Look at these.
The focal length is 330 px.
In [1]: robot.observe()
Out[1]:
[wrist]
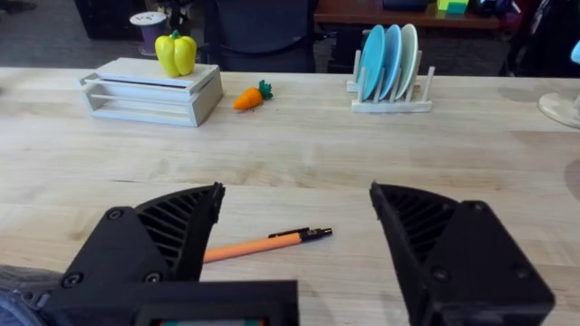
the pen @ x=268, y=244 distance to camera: 32.8 cm
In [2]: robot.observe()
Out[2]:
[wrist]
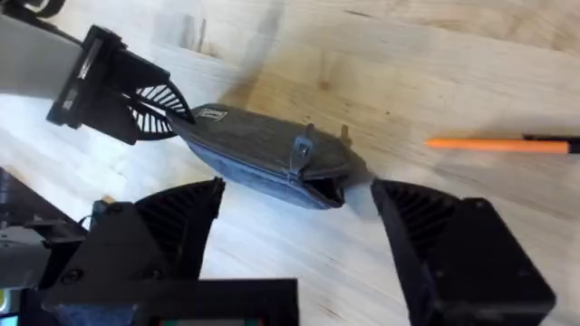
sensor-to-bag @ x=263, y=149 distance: 33.3 cm
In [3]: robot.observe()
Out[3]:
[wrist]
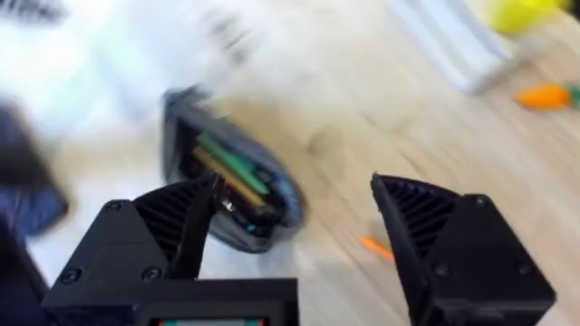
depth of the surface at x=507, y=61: 40.2 cm
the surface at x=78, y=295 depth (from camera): 10.2 cm
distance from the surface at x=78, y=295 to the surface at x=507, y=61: 47.1 cm
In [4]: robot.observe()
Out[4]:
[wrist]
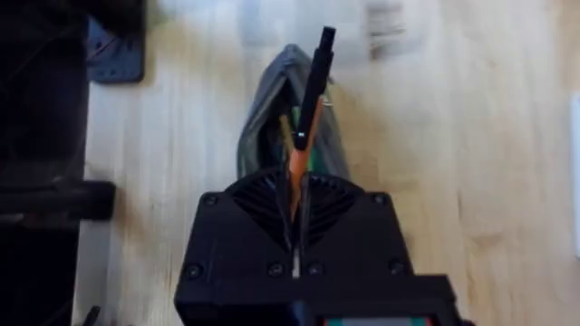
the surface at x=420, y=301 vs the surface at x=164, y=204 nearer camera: the surface at x=420, y=301
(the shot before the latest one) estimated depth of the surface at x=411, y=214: 14.5 cm
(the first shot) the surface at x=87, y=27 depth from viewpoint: 349.1 cm
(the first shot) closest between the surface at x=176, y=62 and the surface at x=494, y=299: the surface at x=494, y=299
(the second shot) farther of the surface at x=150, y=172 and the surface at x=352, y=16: the surface at x=150, y=172
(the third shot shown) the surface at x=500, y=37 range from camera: 40.3 cm
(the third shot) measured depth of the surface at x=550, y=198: 40.8 cm
